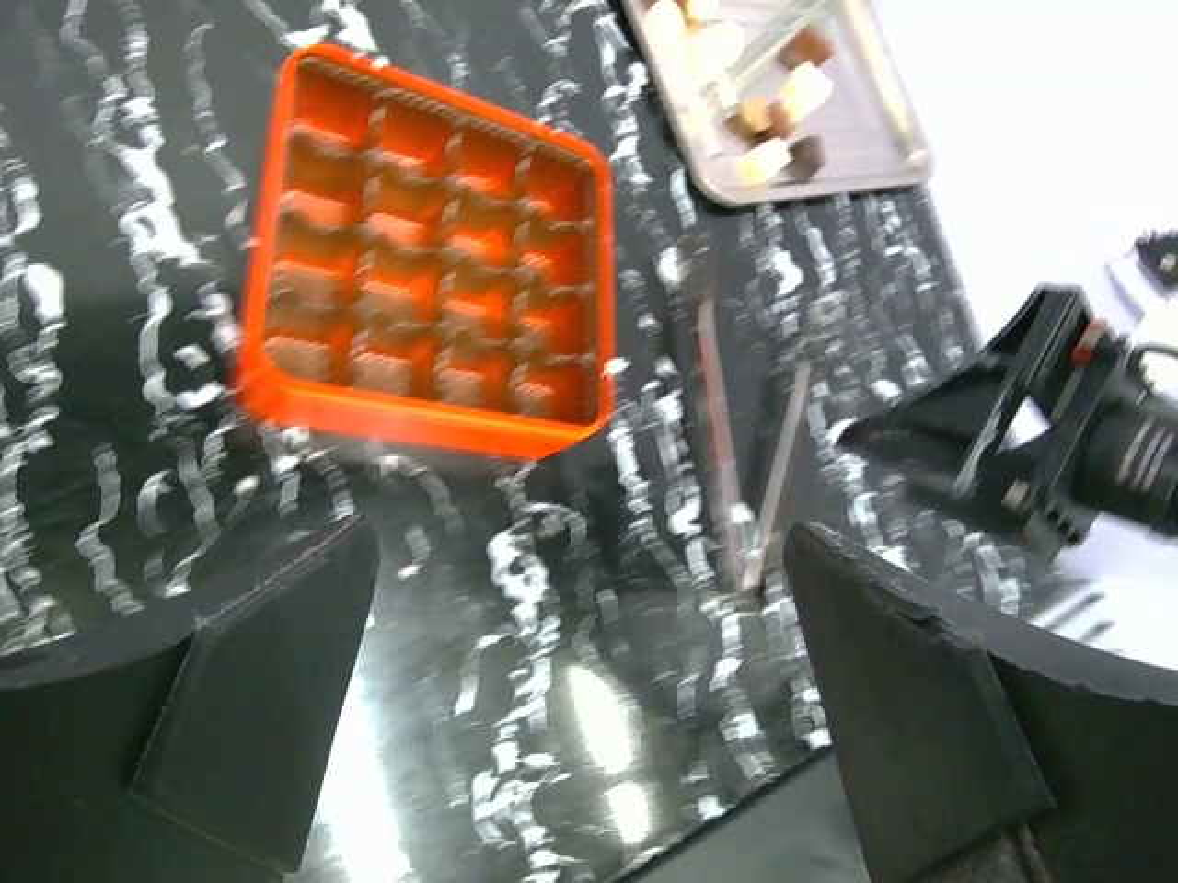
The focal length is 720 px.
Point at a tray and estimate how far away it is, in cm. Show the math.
Location: (431, 289)
Edge pixels: (257, 229), (612, 281)
Span in pixels = √((612 - 257)² + (281 - 229)²) = 359 px
Physical span ≈ 18.8 cm
Distance = focal length · physical span / span in pixels = 720 · 18.8 / 359 = 37.7 cm
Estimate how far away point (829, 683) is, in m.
0.128
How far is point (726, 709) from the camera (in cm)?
45.9
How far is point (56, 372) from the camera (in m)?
0.314
